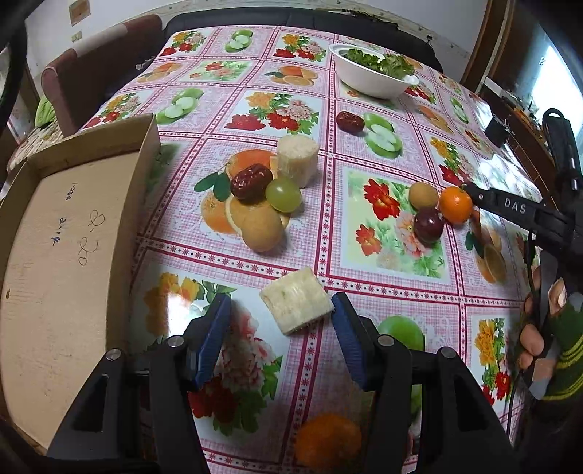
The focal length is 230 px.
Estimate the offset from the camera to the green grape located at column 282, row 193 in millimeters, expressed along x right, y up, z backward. (1, 31, -148)
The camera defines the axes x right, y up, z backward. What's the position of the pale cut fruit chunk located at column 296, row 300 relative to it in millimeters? (8, -29, -105)
